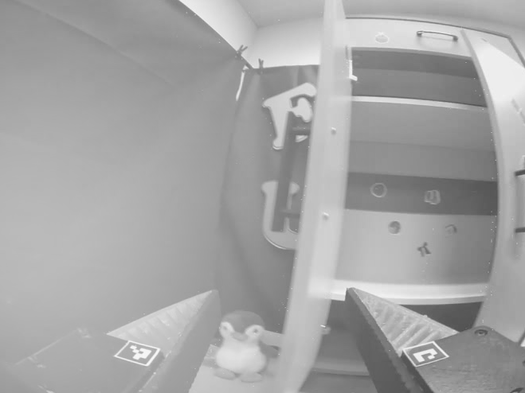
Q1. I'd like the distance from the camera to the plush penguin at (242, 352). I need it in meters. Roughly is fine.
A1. 0.50 m.

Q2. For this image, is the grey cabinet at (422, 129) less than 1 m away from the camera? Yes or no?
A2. Yes.

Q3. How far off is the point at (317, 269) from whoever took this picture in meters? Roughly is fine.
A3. 0.21 m.

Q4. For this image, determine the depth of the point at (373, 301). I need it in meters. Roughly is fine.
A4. 0.12 m.

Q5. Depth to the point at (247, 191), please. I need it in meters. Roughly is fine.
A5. 1.03 m.

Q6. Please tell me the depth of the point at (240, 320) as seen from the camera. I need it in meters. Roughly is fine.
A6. 0.52 m.

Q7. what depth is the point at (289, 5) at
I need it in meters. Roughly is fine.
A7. 1.43 m.

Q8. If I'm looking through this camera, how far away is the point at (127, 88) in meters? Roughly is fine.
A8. 0.61 m.

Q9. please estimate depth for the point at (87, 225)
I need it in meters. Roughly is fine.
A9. 0.55 m.

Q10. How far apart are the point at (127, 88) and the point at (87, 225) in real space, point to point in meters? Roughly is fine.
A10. 0.45 m.

